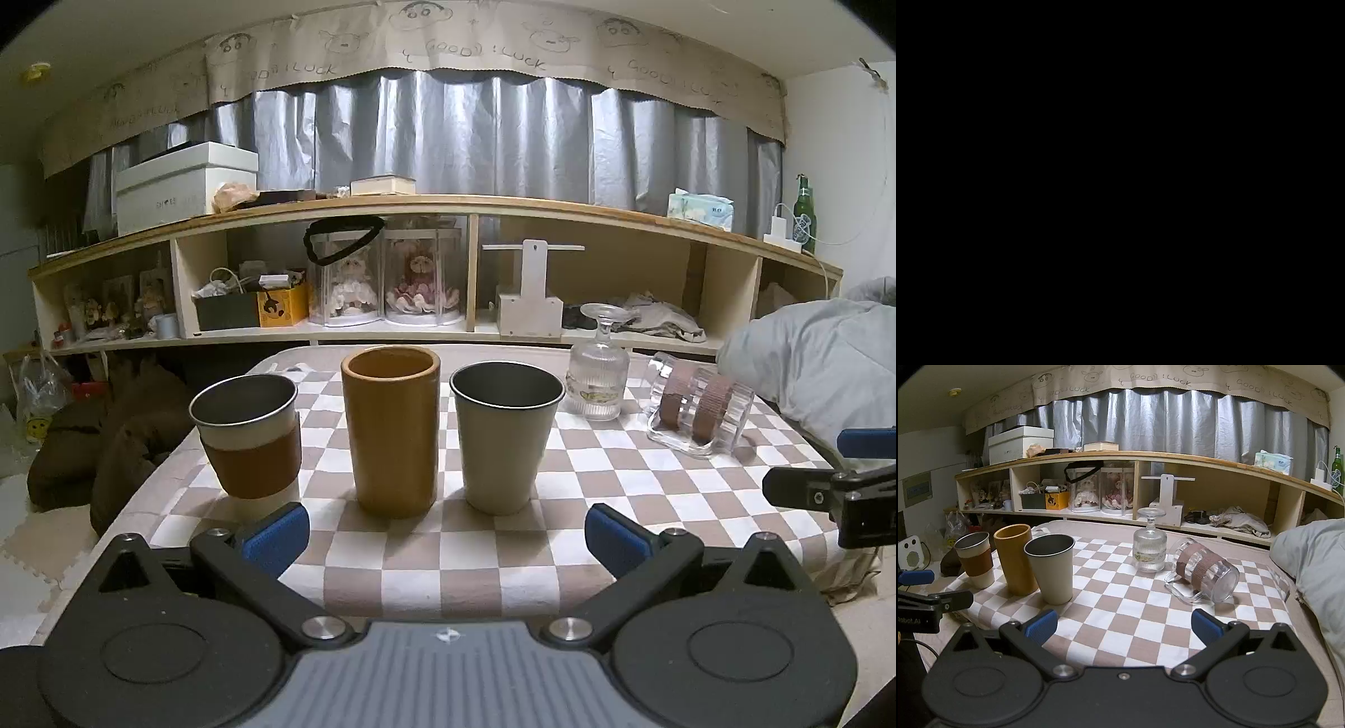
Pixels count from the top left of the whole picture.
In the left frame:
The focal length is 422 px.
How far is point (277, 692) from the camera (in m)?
0.044
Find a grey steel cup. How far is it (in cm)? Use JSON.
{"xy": [504, 434], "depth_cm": 28.1}
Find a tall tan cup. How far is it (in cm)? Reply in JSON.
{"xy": [392, 428], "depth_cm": 28.4}
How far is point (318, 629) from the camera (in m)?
0.061
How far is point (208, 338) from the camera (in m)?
0.871
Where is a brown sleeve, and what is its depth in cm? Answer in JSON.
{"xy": [253, 469], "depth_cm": 27.0}
